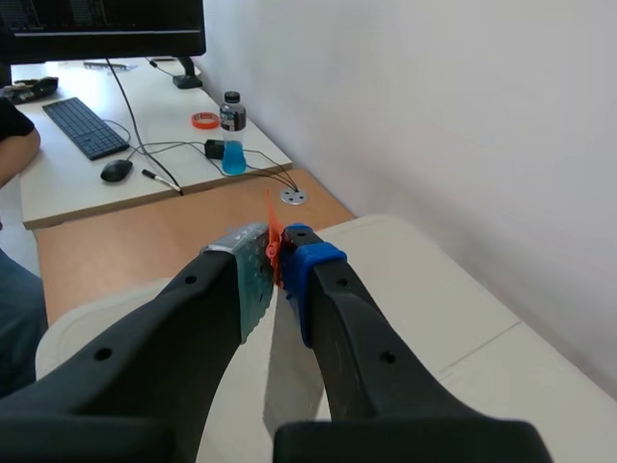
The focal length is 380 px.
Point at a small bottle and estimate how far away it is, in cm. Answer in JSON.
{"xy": [232, 111], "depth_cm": 94.4}
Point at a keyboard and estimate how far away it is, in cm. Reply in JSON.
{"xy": [97, 140], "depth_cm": 108.9}
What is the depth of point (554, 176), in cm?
54.2
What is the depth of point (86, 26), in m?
1.089
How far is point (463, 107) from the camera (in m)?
0.636
